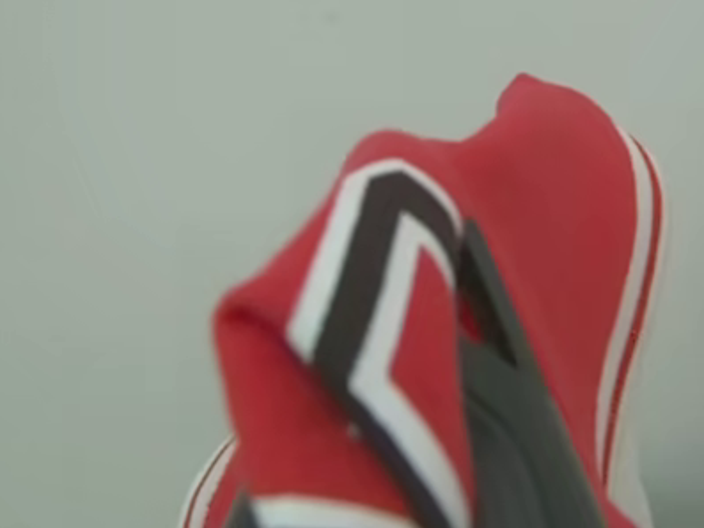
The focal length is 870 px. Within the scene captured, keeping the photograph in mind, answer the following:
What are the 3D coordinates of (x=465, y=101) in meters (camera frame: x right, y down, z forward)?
(0.054, -0.079, 0.418)

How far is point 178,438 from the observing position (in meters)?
0.520

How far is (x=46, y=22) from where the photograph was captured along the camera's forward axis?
43.3 centimetres

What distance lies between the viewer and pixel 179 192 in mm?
459

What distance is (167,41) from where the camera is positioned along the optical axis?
1.402 ft

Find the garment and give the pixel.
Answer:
(289, 387)

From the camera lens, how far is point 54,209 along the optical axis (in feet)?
1.553

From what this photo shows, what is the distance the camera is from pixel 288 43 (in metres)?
0.419

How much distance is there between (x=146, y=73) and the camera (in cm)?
43.6

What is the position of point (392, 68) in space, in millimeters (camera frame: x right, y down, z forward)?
(19, -95, 416)

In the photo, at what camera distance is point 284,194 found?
45.1 cm
